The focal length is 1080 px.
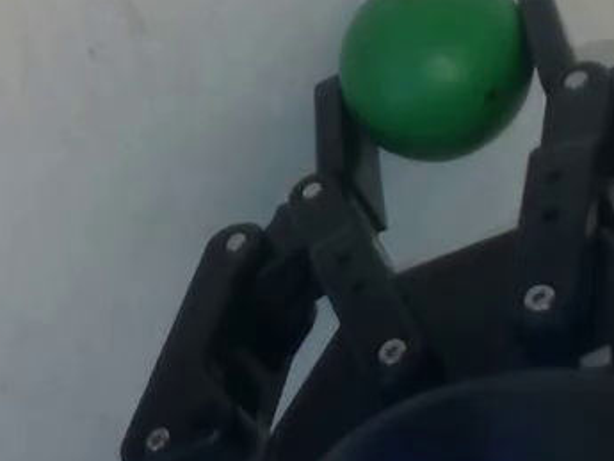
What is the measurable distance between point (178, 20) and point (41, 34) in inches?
1.58

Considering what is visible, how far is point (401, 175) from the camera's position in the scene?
345 millimetres

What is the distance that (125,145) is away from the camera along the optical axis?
1.109ft

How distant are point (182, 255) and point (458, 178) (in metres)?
0.096

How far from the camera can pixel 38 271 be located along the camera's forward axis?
14.54 inches

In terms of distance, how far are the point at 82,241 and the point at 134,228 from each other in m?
0.018

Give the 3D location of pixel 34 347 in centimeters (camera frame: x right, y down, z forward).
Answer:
(-9.8, 4.2, 39.2)

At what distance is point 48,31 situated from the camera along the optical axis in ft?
1.029

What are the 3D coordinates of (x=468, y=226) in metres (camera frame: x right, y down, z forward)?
(0.054, -0.001, 0.358)

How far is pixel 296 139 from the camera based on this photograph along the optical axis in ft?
1.106

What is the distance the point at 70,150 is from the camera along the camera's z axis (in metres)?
0.339

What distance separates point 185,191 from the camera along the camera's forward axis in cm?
34.9

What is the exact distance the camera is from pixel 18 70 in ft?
1.054

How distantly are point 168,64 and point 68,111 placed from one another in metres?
0.035

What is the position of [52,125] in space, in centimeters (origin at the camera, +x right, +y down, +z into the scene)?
(-7.8, -3.2, 33.3)

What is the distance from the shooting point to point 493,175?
346 mm

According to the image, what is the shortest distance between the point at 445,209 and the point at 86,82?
121 mm
